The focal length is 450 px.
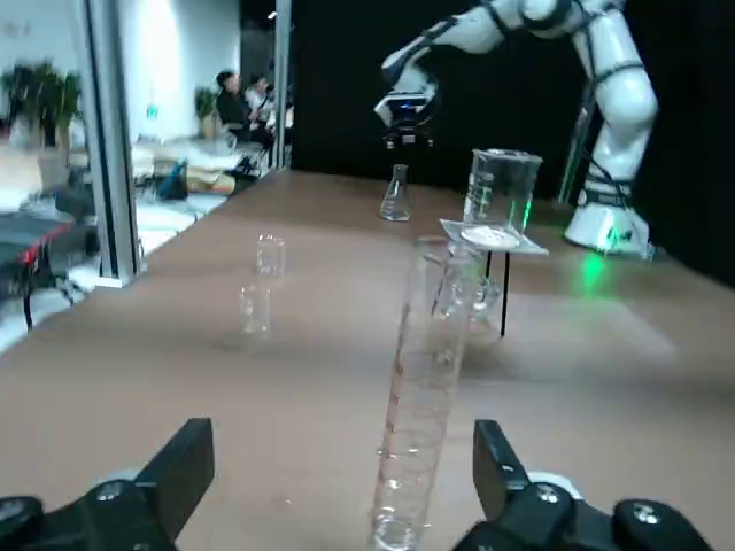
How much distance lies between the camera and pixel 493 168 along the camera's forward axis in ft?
1.926

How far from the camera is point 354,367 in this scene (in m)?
0.526

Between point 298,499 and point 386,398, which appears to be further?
point 386,398

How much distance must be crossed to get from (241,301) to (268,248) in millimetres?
120

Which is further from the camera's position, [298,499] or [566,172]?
[566,172]

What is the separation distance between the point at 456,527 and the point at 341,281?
1.585 ft

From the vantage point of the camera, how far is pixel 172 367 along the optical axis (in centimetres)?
48.5

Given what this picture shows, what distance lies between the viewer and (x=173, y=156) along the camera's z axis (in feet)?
4.030

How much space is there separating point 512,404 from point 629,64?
0.919 meters

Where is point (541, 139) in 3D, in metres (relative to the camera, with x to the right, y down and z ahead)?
(0.660, -0.547, 1.703)

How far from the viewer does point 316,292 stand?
0.715 m

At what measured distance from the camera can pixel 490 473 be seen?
4.54 inches

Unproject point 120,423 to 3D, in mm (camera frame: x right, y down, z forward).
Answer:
(-225, 128, 399)

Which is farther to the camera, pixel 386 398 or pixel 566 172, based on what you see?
pixel 566 172

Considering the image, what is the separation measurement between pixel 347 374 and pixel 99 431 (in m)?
0.247

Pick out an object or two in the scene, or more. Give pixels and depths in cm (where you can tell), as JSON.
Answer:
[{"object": "measuring cylinder", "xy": [418, 402], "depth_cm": 21.0}, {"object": "flask", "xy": [394, 199], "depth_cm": 124.6}, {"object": "clear beaker", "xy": [501, 191]}]

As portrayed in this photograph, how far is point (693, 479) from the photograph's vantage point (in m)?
0.412

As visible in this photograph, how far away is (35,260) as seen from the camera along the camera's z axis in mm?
613
